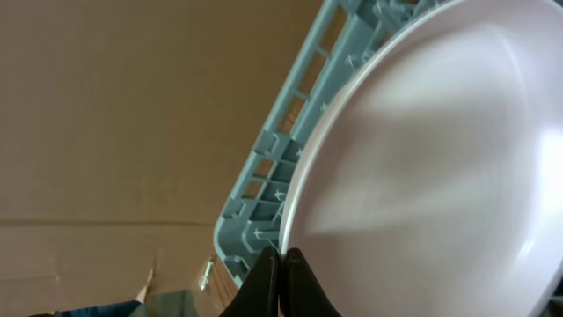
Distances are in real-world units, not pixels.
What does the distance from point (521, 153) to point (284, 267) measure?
150 millimetres

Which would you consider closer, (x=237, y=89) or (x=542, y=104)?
(x=542, y=104)

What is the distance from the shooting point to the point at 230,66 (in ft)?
1.192

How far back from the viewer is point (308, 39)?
31.0 centimetres

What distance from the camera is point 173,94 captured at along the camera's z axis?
0.338 metres

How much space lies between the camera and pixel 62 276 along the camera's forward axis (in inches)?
14.32

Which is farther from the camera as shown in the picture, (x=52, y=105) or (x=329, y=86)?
(x=329, y=86)

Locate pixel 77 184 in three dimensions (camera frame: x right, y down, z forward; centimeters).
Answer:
(-23.4, 2.9, 32.3)

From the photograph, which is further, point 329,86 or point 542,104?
point 329,86

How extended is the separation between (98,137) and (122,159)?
0.038 m

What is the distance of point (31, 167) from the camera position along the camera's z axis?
0.948ft

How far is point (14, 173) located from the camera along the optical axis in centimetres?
28.3

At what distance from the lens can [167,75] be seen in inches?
12.70

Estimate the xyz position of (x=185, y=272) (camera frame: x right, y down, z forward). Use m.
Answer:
(-0.170, 0.199, 0.499)

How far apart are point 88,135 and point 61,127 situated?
2.5cm

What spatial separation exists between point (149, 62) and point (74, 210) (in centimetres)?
19.6

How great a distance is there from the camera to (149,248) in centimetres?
42.7

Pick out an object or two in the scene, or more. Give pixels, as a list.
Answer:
- large plate [422,158]
